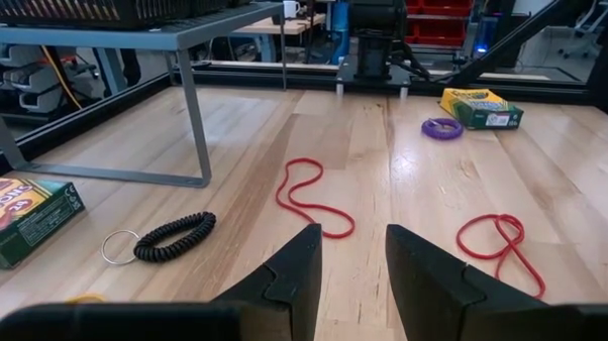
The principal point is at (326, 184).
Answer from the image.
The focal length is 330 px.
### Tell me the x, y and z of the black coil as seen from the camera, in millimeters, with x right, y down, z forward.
(-102, 30, 262)

